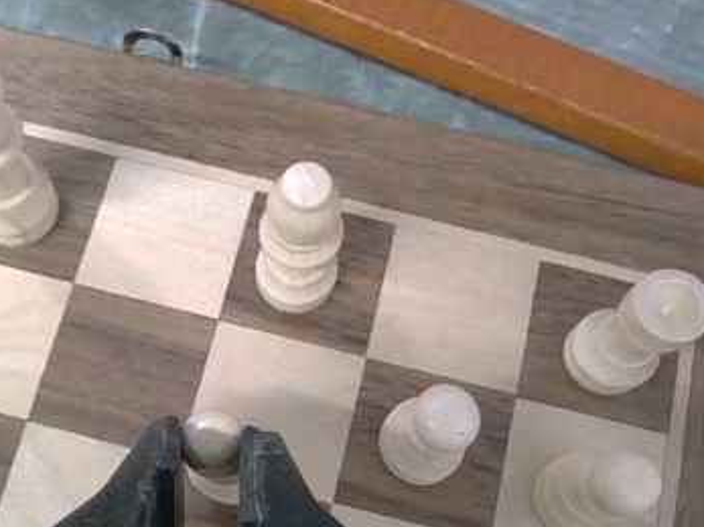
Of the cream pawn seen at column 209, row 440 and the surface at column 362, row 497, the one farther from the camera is the surface at column 362, row 497.
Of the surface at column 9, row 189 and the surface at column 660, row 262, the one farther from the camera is the surface at column 660, row 262.
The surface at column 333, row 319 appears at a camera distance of 0.179 metres.
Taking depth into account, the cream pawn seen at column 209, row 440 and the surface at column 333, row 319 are 0.046 metres apart.
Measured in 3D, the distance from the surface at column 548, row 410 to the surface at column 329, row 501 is 0.047 metres.
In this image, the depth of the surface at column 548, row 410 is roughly 0.178 metres.
